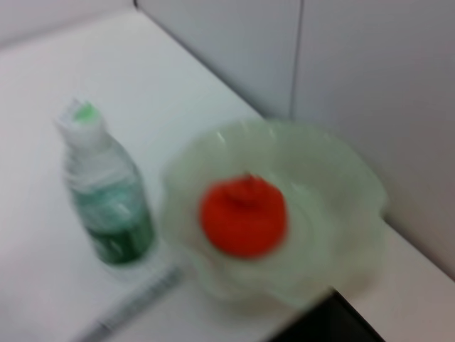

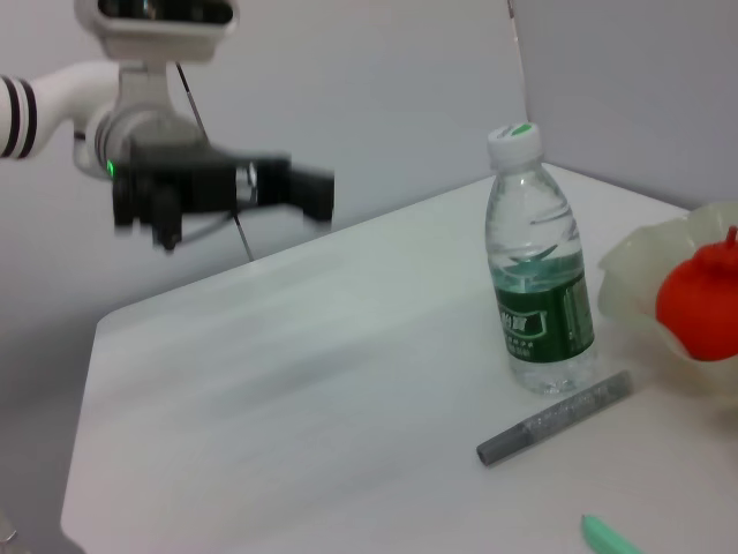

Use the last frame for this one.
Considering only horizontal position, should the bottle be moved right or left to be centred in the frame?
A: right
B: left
B

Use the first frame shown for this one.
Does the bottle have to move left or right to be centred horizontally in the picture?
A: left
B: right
B

